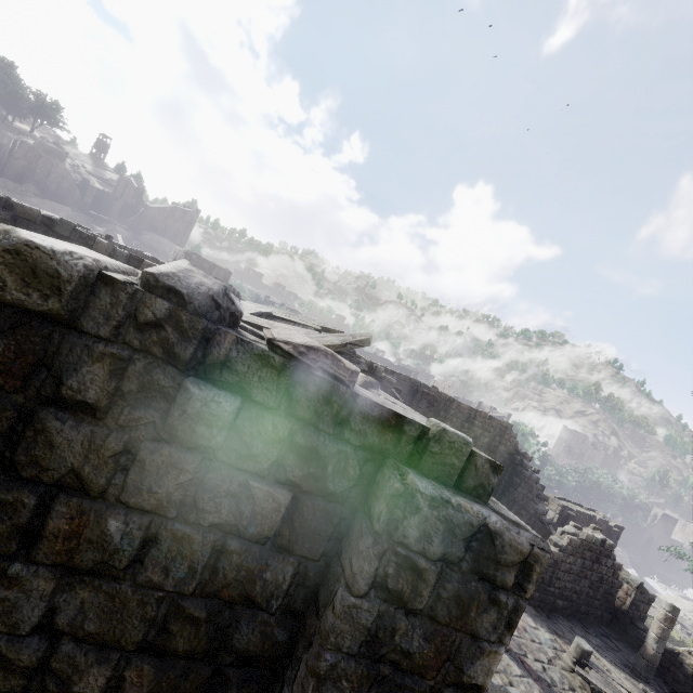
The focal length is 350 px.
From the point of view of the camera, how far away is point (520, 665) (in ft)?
37.1

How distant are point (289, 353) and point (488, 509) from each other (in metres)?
1.78

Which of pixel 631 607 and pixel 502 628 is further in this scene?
pixel 631 607

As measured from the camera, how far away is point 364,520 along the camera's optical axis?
2264mm

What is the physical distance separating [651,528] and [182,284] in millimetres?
107995

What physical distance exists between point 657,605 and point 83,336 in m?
54.3

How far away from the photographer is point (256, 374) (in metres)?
2.12

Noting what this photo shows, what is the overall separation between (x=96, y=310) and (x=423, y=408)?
22920 millimetres

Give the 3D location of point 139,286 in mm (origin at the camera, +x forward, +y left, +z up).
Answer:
(2012, 1204, 349)

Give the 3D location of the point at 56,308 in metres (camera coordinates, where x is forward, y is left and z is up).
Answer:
(1.78, 1.49, 0.20)

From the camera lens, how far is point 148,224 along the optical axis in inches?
2906

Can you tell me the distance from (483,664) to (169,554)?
2.19 meters

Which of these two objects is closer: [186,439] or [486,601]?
[186,439]

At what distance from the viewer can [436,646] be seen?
222cm

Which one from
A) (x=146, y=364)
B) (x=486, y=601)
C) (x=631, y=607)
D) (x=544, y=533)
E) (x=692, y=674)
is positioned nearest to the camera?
(x=146, y=364)

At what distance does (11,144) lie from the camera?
58.3m

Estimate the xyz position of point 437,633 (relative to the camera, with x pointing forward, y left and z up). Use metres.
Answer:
(2.22, -0.59, -1.84)

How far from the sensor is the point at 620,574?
56.4ft

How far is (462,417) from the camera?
24.8 m

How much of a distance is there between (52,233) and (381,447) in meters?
12.4

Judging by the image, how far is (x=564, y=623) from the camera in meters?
15.4

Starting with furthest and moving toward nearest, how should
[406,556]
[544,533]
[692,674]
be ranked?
[544,533]
[692,674]
[406,556]

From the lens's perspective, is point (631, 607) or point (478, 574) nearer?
point (478, 574)
